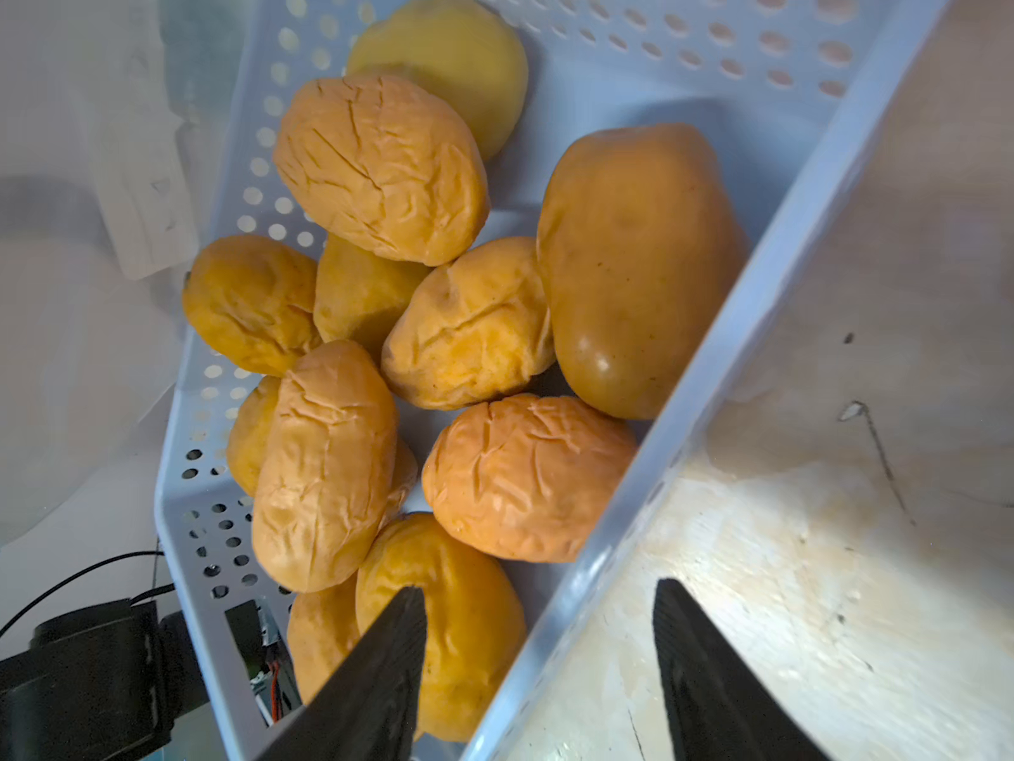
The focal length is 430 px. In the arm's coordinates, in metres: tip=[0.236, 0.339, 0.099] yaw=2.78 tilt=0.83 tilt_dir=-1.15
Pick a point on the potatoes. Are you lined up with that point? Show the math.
Potatoes: at (525, 474)
Where the gripper would land if it went straight down: (556, 600)
Offset right in the image ≈ -0.029 m
Offset up in the image ≈ 0.021 m
Image right, in the arm's axes = (cos(yaw), sin(yaw)) = (cos(2.78), sin(2.78)) = (-0.935, 0.354)
Image up, in the arm's axes = (-sin(yaw), cos(yaw)) = (-0.354, -0.935)
Move = offset right × image right + offset up × image up = -0.029 × (-0.935, 0.354) + 0.021 × (-0.354, -0.935) = (0.020, -0.030) m
Goal = tip + move = (0.236, 0.339) + (0.020, -0.030) = (0.256, 0.309) m
Length of the move = √(0.020² + (-0.030)²) = 0.036 m
Lined up (within 0.02 m)? 0.036 ≥ 0.02, so no
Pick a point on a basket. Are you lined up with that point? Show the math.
Basket: at (769, 264)
Where the gripper would land if it went straight down: (556, 600)
Offset right in the image ≈ 0.047 m
Offset up in the image ≈ 0.064 m
Image right, in the arm's axes = (cos(yaw), sin(yaw)) = (cos(2.78), sin(2.78)) = (-0.935, 0.354)
Image up, in the arm's axes = (-sin(yaw), cos(yaw)) = (-0.354, -0.935)
Move = offset right × image right + offset up × image up = 0.047 × (-0.935, 0.354) + 0.064 × (-0.354, -0.935) = (-0.067, -0.043) m
Goal = tip + move = (0.236, 0.339) + (-0.067, -0.043) = (0.169, 0.296) m
Length of the move = √((-0.067)² + (-0.043)²) = 0.080 m
Lined up (within 0.02 m)? 0.080 ≥ 0.02, so no
